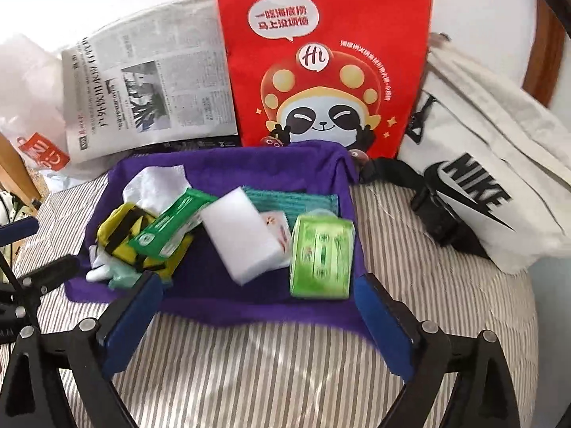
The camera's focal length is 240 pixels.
Prompt: Tell me the distance from the viewpoint to the white foam block at 248,248.
Response: 212 mm

Prompt: In this image, is the white foam block at 248,248 narrower than 26 mm? (yes/no)
Response: No

Prompt: Give me the depth of the striped bed cover at 195,386.
Response: 185 mm

